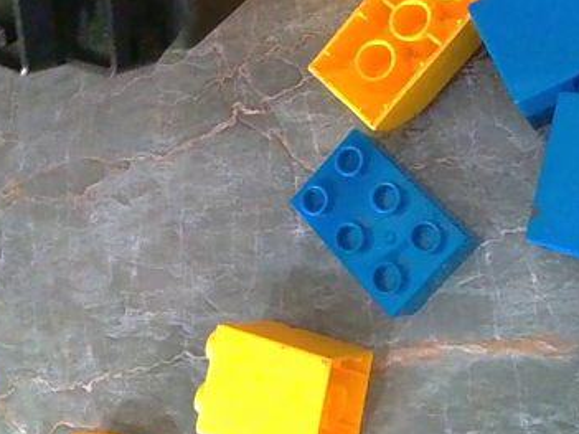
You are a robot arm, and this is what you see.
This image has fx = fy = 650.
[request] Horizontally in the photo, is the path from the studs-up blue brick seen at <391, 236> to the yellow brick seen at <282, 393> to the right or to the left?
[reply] left
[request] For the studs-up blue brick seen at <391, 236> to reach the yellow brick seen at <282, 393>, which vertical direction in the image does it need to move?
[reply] down
